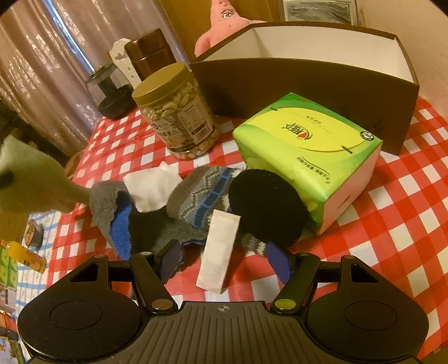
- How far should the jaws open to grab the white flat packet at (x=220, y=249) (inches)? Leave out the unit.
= 1.2
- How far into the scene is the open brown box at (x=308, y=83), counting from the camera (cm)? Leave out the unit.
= 22.3
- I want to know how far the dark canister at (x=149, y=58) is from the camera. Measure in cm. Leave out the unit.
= 42.4
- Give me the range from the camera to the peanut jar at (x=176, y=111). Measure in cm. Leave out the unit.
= 27.0
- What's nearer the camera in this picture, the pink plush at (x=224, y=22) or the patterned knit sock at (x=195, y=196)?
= patterned knit sock
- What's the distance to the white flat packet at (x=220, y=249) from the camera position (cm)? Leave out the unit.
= 21.0
